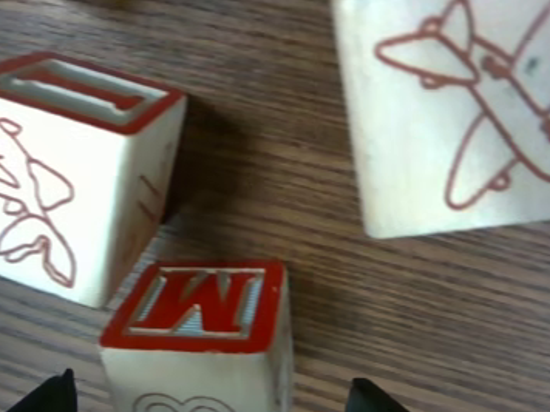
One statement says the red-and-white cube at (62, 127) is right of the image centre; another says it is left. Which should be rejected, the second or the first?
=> the first
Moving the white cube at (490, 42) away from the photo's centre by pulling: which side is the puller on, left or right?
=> right
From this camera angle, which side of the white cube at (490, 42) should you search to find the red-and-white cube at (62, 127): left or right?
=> left
